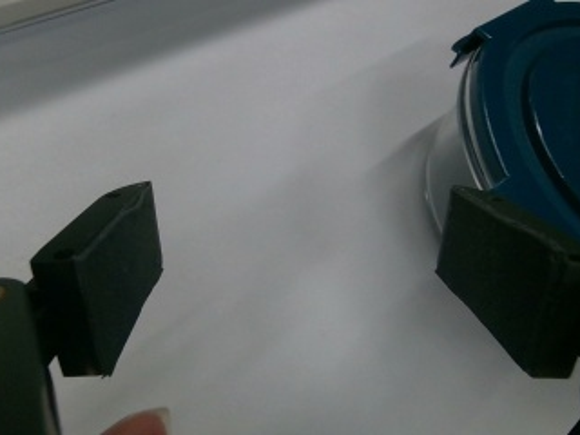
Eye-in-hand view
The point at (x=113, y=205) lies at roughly 8.8 cm from the camera.
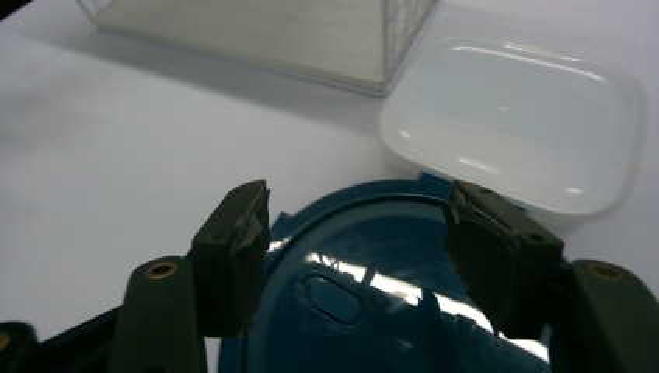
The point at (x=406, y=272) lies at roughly 14.6 cm from the camera.
